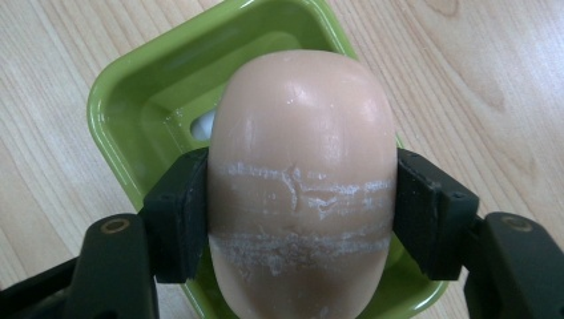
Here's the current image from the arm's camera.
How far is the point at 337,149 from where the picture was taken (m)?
approx. 0.07 m
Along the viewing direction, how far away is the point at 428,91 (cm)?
approx. 14 cm
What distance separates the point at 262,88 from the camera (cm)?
approx. 7 cm
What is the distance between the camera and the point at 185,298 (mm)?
approx. 133 mm
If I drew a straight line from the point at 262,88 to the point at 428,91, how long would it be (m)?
approx. 0.10 m
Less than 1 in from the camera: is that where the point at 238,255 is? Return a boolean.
false
